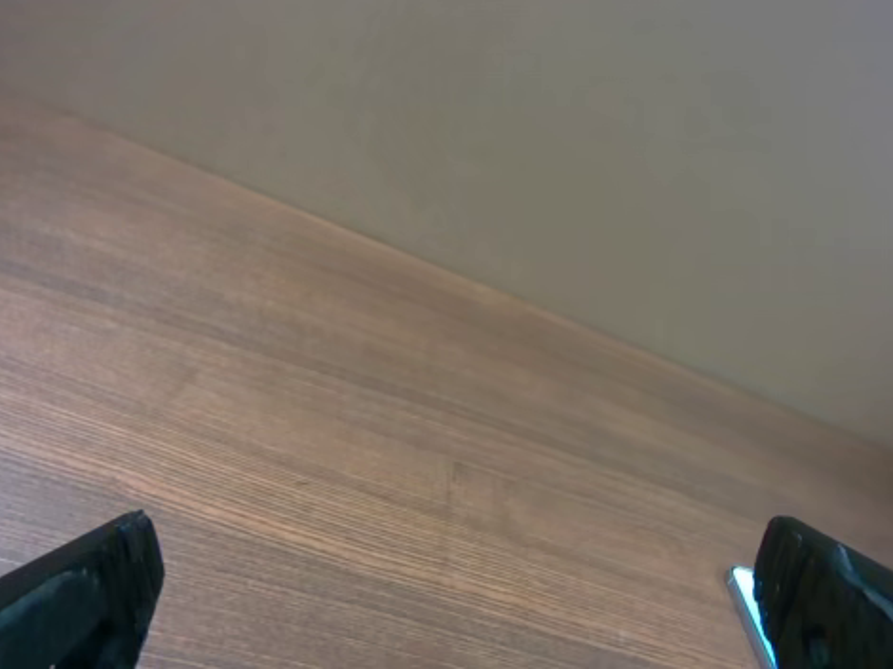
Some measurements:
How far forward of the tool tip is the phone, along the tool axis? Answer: Roughly 0.211 m.
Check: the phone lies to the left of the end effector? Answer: No.
